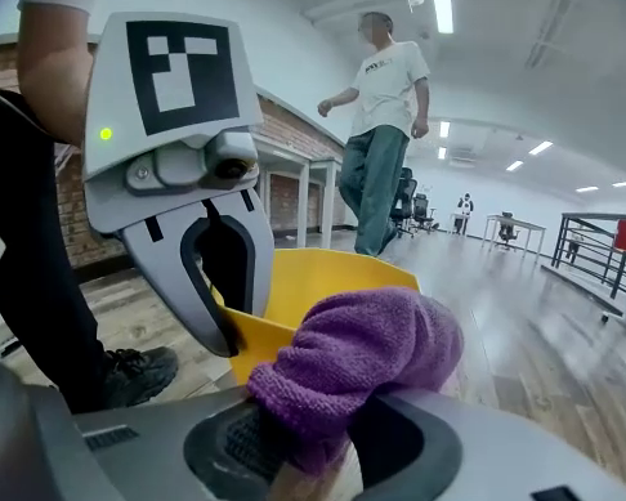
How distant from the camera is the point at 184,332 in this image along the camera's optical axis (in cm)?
49.4

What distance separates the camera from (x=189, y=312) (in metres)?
0.10

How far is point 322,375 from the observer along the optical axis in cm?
6.3

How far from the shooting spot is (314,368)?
0.07 meters

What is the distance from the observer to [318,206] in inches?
108.84

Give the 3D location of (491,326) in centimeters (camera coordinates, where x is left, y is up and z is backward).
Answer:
(-72.5, -28.3, -56.9)

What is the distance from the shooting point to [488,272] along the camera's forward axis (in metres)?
1.40

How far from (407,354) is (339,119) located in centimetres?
332.3

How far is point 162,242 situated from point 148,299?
85.4 centimetres

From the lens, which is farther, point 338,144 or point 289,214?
point 338,144

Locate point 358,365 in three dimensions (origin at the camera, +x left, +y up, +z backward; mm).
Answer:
(-18, -44, -66)

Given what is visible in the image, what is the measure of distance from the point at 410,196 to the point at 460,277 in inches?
87.56

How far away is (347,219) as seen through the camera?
3612 millimetres

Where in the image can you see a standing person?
(378, 132)

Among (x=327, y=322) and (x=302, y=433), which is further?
(x=327, y=322)

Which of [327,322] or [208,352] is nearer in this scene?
[327,322]

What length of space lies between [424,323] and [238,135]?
0.421ft

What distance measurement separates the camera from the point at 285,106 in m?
1.87
